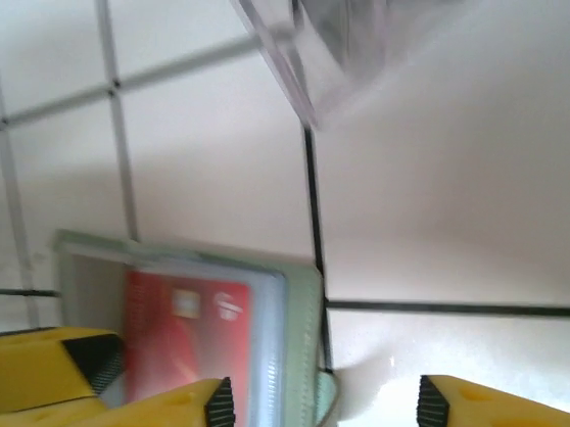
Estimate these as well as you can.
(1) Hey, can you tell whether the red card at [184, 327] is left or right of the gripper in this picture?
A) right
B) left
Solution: B) left
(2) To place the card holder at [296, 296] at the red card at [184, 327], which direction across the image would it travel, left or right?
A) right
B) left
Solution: B) left
